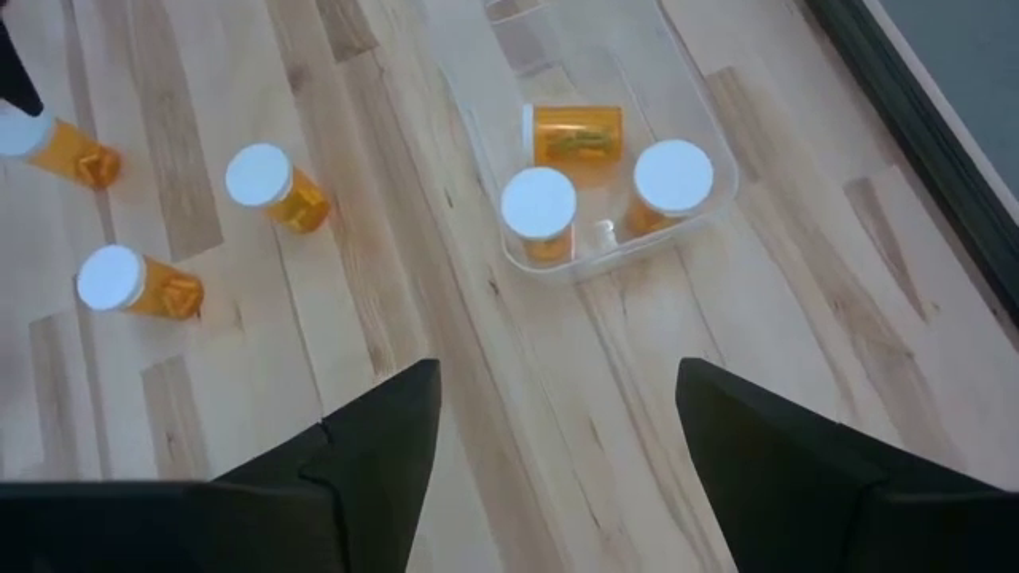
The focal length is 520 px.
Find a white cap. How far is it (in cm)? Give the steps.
Location: (538, 193)
Edges: (502, 203), (575, 203)
Size in pixels = 575 − 502 = 73 px
Actual size ≈ 4.4 cm
Depth = focal length × actual size ÷ size in pixels = 520 × 4.4 ÷ 73 = 31.3 cm
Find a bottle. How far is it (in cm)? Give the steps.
Location: (271, 185)
Edges: (230, 161), (329, 210)
Size in pixels = √((329 − 230)² + (210 − 161)²) = 110 px
Actual size ≈ 7.5 cm
Depth = focal length × actual size ÷ size in pixels = 520 × 7.5 ÷ 110 = 35.5 cm
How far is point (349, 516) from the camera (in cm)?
6.2
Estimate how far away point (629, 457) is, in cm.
33.6
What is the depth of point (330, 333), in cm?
38.1
